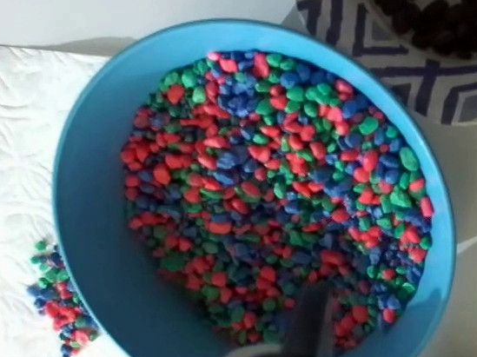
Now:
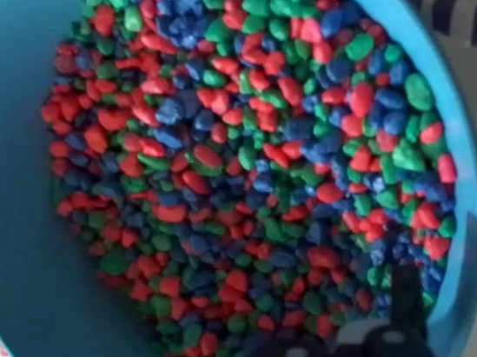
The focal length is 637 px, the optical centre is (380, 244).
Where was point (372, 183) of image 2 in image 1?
[373, 211]
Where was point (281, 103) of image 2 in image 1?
[311, 158]
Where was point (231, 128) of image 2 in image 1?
[270, 170]
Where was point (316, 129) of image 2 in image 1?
[335, 176]
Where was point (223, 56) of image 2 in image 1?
[269, 125]
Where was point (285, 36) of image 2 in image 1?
[315, 114]
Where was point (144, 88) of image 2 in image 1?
[206, 142]
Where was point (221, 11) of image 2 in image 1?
[267, 94]
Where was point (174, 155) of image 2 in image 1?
[226, 189]
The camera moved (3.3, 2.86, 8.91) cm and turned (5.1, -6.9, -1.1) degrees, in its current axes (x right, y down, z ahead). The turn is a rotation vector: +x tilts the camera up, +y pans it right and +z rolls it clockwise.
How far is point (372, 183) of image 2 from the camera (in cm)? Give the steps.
Same point in image 1: (373, 211)
Lens distortion: small
With the camera's turn undone = (373, 211) rotated by (-5.1, 6.9, 1.1) degrees = (450, 268)
Disparity in y = 268 − 183 = 85 px
Pixels from centre = 268 − 244 = 24 px
Depth = (focal length × move down − pixels from centre × move ahead) / disparity = (637 × 2.86 − 24 × 8.91) / 85 = (1821.82 − 213.84) / 85 = 1607.98 / 85 = 18.9 cm
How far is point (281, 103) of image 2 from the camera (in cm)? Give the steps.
Same point in image 1: (311, 158)
Lens distortion: small
With the camera's turn undone = (311, 158) rotated by (-5.1, 6.9, 1.1) degrees = (389, 215)
Disparity in y = 215 − 103 = 112 px
Pixels from centre = 215 − 244 = -29 px
Depth = (focal length × move down − pixels from centre × move ahead) / disparity = (637 × 2.86 − (-29) × 8.91) / 112 = (1821.82 − (-258.39)) / 112 = 2080.21 / 112 = 18.6 cm
